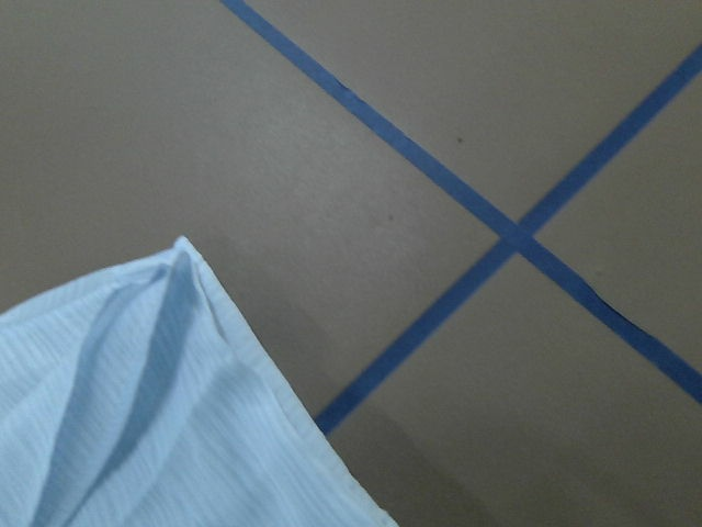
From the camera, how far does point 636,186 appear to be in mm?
239

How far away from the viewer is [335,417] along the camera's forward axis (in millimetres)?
233

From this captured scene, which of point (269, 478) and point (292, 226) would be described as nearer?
point (269, 478)

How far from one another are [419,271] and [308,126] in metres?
0.11

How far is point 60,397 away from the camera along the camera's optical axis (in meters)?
0.26

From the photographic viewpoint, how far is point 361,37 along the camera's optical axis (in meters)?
0.30

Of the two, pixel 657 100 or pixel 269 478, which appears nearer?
pixel 269 478

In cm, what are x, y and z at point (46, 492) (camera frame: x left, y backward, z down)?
(14.9, -24.6, 11.2)

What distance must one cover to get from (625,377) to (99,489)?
245 mm

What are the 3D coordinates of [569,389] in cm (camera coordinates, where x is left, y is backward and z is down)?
(-9.3, -21.8, 5.5)

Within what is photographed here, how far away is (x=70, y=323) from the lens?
27.3 cm

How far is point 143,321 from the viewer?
0.854 ft

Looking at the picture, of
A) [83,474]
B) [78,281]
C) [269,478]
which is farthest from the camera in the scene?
[78,281]

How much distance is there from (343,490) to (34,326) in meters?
0.19

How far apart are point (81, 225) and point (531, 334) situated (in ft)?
0.83

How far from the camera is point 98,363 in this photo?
26.1 cm

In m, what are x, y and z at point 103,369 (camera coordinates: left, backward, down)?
(0.127, -0.259, 0.055)

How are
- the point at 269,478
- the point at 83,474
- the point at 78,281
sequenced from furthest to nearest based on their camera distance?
the point at 78,281 > the point at 83,474 > the point at 269,478

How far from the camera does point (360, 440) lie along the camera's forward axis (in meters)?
0.23

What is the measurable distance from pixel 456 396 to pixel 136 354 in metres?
0.16

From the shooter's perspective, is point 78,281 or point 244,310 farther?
point 78,281

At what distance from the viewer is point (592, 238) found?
23.6 centimetres

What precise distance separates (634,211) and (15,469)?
0.33 metres
